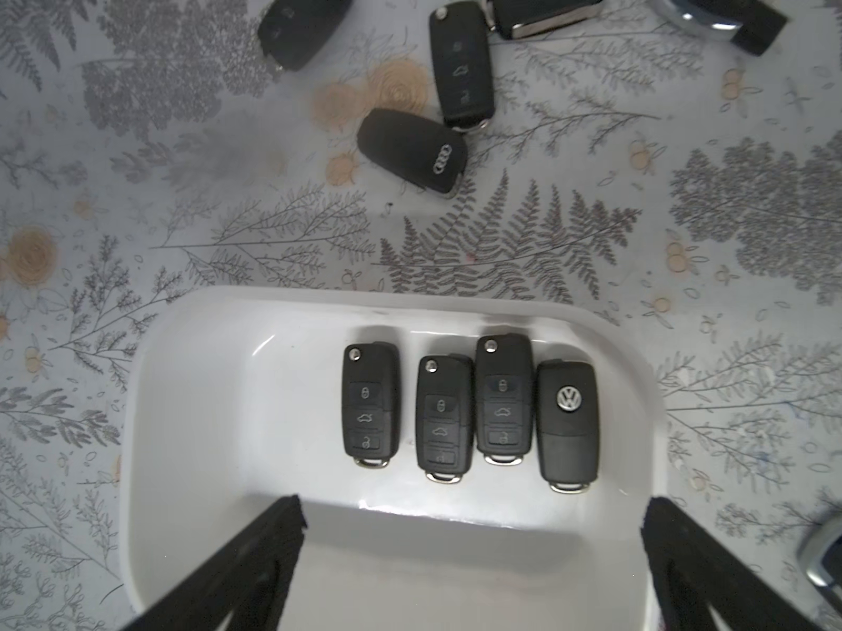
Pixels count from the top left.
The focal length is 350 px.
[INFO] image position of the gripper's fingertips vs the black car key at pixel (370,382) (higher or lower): lower
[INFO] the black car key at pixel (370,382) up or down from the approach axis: down
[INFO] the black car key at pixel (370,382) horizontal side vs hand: left
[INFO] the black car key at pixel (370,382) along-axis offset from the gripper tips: 103 millimeters
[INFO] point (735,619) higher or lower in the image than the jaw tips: lower
